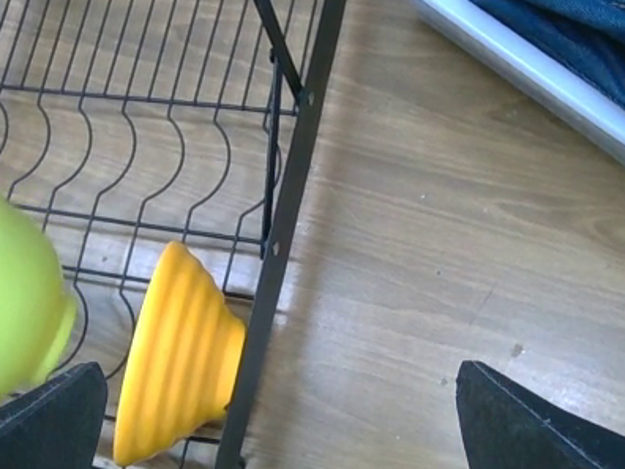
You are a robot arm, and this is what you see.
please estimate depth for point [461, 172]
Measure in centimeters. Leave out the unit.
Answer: 40.8
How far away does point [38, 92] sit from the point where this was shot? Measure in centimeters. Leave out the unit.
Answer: 48.9
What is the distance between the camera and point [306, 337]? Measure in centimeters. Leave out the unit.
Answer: 39.5
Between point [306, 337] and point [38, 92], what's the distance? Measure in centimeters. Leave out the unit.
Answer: 29.0
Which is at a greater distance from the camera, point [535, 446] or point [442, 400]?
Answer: point [442, 400]
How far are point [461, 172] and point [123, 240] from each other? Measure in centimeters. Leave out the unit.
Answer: 23.7
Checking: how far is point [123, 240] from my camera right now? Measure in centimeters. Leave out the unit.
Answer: 43.9
